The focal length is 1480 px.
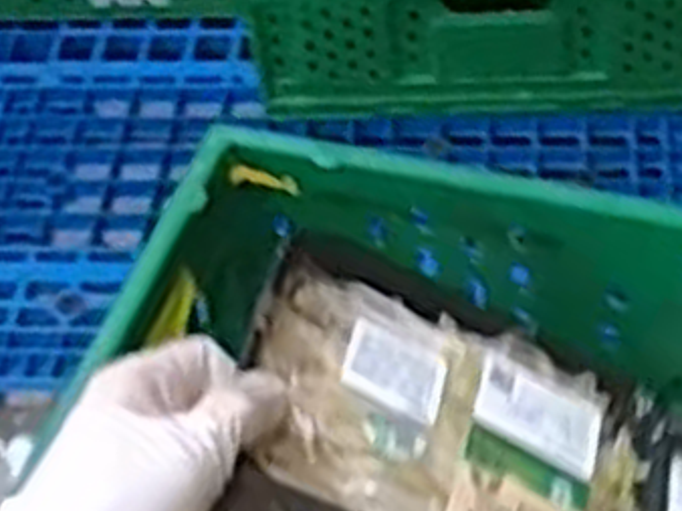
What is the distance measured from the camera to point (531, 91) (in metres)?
1.815

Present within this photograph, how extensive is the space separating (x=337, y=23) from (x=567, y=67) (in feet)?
0.930

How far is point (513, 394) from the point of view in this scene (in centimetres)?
58.8

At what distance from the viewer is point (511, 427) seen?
57.8cm

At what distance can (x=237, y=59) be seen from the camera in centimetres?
197.4

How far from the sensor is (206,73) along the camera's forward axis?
197.9 cm

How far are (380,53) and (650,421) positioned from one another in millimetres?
1231

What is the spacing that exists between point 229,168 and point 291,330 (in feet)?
0.537

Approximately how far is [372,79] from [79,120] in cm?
40.3

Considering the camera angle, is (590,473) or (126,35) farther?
(126,35)

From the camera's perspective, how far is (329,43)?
70.67 inches

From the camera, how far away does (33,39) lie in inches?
80.50

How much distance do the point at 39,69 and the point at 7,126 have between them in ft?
0.321

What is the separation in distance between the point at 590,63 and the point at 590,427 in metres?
1.220

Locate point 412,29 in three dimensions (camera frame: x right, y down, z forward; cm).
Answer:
(8.5, -27.2, 177.9)

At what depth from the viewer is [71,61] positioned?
2010 mm

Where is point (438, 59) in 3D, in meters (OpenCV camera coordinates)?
(0.119, -0.239, 1.802)

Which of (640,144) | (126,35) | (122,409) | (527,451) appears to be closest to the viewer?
(122,409)

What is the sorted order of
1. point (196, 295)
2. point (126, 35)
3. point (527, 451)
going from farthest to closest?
point (126, 35) → point (196, 295) → point (527, 451)

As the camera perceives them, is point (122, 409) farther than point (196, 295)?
No

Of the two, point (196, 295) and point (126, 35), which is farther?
point (126, 35)

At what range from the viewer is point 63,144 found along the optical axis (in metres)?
1.953

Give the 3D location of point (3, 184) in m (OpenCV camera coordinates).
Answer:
(-0.418, -0.090, 1.908)
